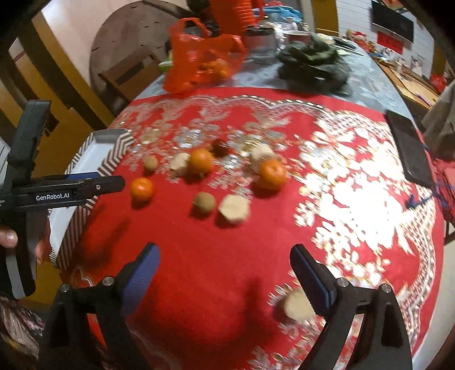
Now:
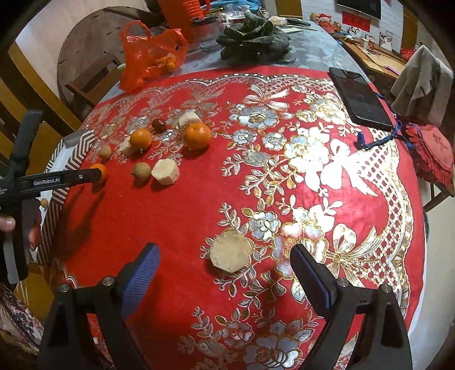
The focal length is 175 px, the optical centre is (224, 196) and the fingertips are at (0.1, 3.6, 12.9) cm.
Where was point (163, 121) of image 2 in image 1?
[225, 143]
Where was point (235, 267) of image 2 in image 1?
[304, 318]
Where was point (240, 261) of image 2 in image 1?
[310, 313]
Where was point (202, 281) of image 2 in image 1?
[266, 324]
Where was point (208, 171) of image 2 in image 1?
[282, 218]
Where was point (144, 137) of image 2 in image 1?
[207, 161]
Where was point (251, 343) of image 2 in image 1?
out of view
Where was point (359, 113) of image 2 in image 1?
[411, 169]
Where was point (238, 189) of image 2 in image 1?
[311, 241]
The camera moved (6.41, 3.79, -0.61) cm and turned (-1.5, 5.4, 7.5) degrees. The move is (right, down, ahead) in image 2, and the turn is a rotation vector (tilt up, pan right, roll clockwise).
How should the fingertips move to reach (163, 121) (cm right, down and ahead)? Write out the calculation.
Match in image 1: (225, 143)
Lens distortion: too large to triangulate
Depth ≈ 23.8 cm
Right of the camera ≈ -9.3 cm
Down from the camera ≈ -11.4 cm
Offset = (right, down, depth) - fingertips = (-9.3, -11.4, 23.8) - (0.1, 3.6, 12.9) = (-9.4, -15.0, 10.9) cm
If I closed now, would that point be between the fingertips? no
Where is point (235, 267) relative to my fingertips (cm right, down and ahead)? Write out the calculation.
Match in image 1: (304, 318)
Lens distortion: too large to triangulate
Depth ≈ 12.7 cm
Right of the camera ≈ 0.8 cm
Down from the camera ≈ 5.5 cm
Offset = (right, down, depth) - fingertips = (0.8, 5.5, 12.7) - (0.1, 3.6, 12.9) = (0.7, 1.9, -0.2) cm
If I closed now, would that point be between the fingertips? maybe
